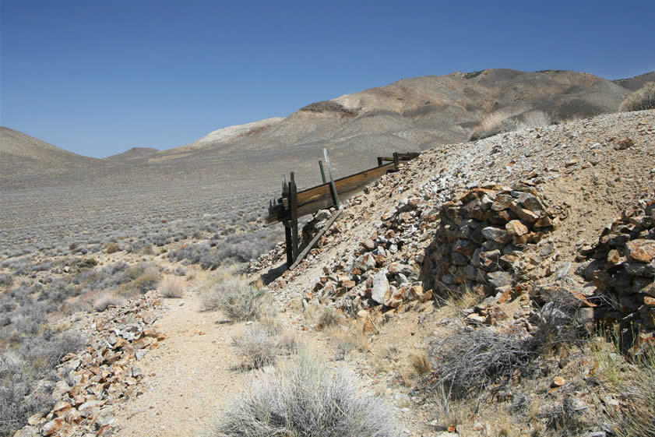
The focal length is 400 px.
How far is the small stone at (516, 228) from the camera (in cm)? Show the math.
Edges: (505, 228), (527, 228)
Real size: about 25.0 cm
Apparent size = 527 - 505 = 22 px
Distance from the camera = focal length * real size / apparent size = 400 * 25.0 / 22 = 454.5 cm
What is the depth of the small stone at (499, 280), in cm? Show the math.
Edges: (487, 281), (512, 277)
Real size: about 26.1 cm
Apparent size = sqrt((512 - 487)^2 + (281 - 277)^2) = 25 px
Distance from the camera = focal length * real size / apparent size = 400 * 26.1 / 25 = 417.6 cm
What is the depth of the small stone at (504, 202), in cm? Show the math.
Edges: (493, 201), (513, 201)
Real size: about 23.8 cm
Apparent size = 513 - 493 = 20 px
Distance from the camera = focal length * real size / apparent size = 400 * 23.8 / 20 = 476.0 cm
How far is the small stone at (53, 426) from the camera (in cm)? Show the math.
Edges: (40, 433), (64, 421)
Real size: about 27.5 cm
Apparent size = sqrt((64 - 40)^2 + (433 - 421)^2) = 27 px
Distance from the camera = focal length * real size / apparent size = 400 * 27.5 / 27 = 407.4 cm
